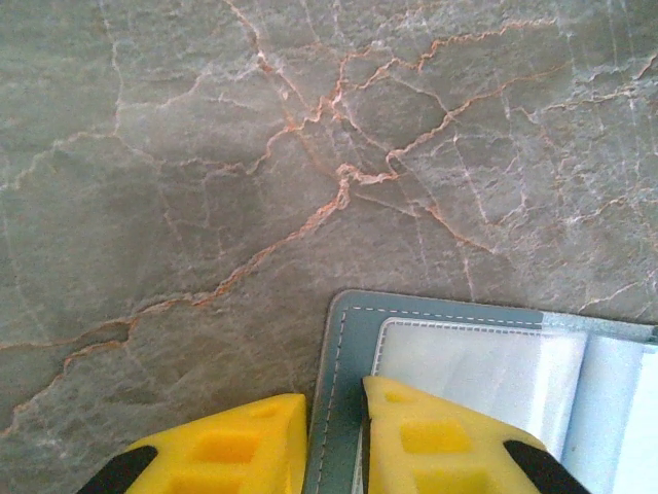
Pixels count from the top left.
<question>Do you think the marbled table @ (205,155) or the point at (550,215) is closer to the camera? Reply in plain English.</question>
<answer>It looks like the marbled table @ (205,155) is nearer.</answer>
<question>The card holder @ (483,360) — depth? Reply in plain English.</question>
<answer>Depth: 10 centimeters.</answer>
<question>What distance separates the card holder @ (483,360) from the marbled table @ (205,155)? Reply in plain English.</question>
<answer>About 8 centimeters.</answer>
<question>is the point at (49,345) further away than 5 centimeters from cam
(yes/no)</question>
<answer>Yes</answer>
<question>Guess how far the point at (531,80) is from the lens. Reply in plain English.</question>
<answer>I'd estimate 10 centimeters.</answer>
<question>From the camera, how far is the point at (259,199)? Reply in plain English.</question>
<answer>8 centimeters from the camera.</answer>
